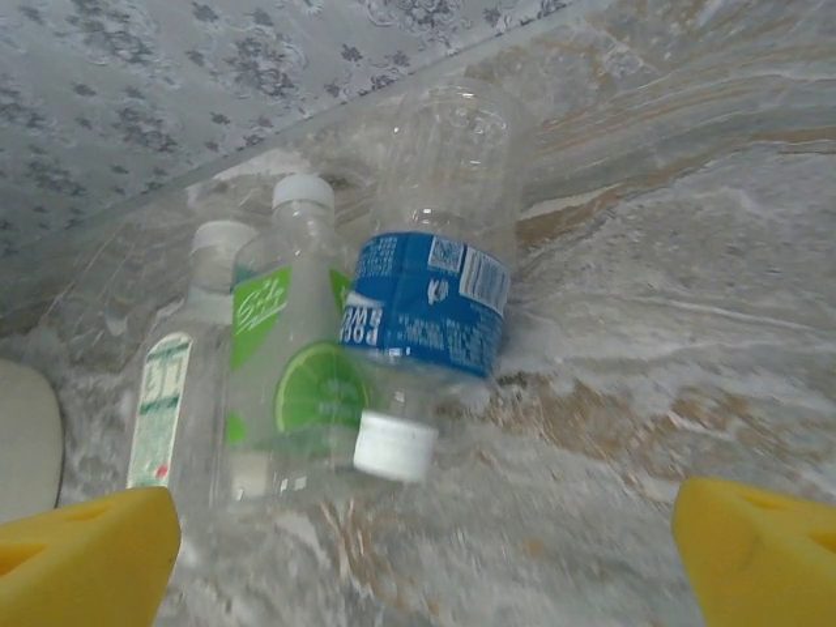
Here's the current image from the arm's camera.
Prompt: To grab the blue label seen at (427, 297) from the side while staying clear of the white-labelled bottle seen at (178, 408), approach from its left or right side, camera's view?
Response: right

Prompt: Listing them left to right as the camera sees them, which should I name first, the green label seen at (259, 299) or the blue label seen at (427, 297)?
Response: the green label

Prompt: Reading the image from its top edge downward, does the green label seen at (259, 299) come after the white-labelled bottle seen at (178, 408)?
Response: no

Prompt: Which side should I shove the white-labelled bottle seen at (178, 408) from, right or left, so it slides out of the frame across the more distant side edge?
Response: left

